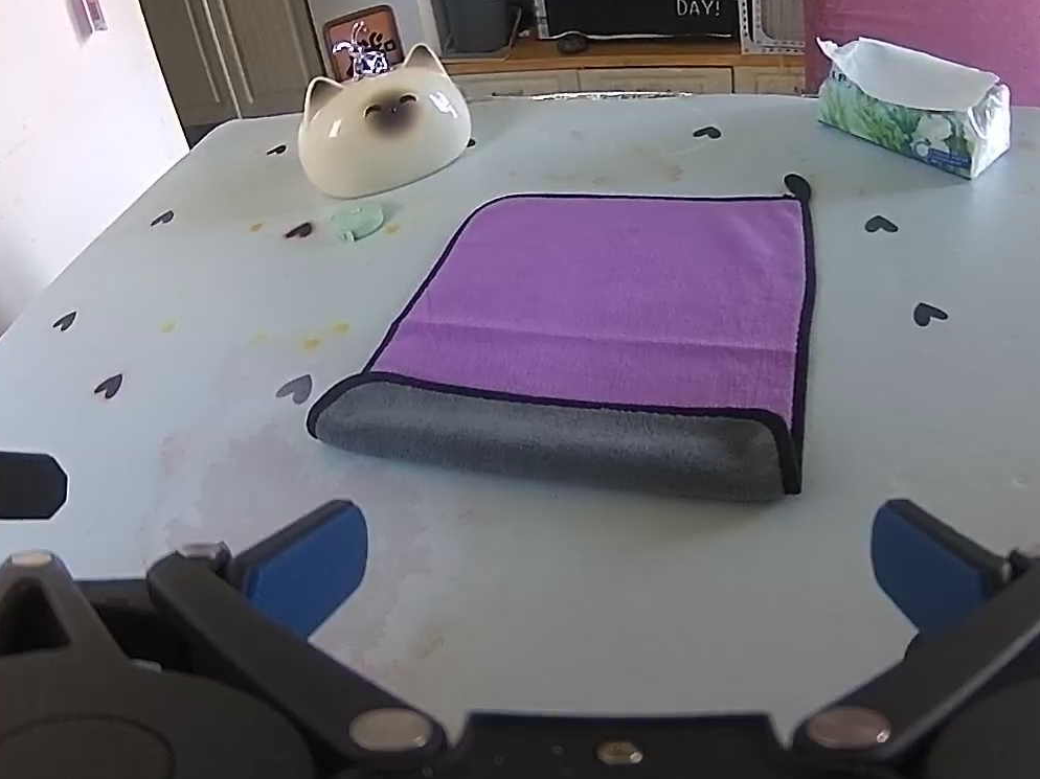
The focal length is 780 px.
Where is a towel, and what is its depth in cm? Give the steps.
Location: (610, 311)
Endpoints: (396, 317), (807, 344)
Apparent span = √((807 - 396)² + (344 - 317)²) = 412 px
Real span ≈ 29.1 cm
Depth = focal length × real span / apparent span = 780 × 29.1 / 412 = 55.1 cm
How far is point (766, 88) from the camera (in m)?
2.218
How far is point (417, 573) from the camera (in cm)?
38.4
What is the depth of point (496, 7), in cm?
232.4
